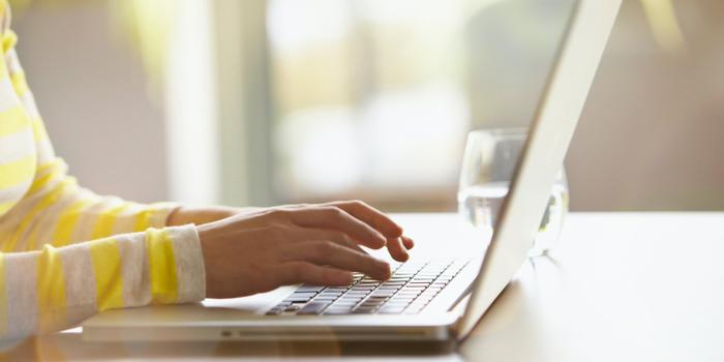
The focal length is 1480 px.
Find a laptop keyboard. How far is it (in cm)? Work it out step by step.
Position in the image: (374, 293)
Endpoints: (267, 313), (468, 262)
Size in pixels = sqrt((468 - 267)^2 + (313 - 262)^2) = 207 px
Real size: about 16.4 cm
Distance = focal length * real size / size in pixels = 1480 * 16.4 / 207 = 117.3 cm
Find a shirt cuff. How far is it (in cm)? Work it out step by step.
Position in the image: (188, 264)
Endpoints: (183, 225), (193, 302)
Size in pixels = sqrt((193 - 183)^2 + (302 - 225)^2) = 78 px
Real size: about 6.1 cm
Distance = focal length * real size / size in pixels = 1480 * 6.1 / 78 = 115.7 cm
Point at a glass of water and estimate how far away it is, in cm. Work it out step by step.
Position in the image: (495, 183)
Endpoints: (468, 136), (554, 241)
Size in pixels = sqrt((554 - 468)^2 + (241 - 136)^2) = 136 px
Real size: about 13.6 cm
Distance = focal length * real size / size in pixels = 1480 * 13.6 / 136 = 148.0 cm
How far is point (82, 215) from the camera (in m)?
1.582
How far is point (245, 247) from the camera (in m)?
1.190
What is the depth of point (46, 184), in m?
1.629
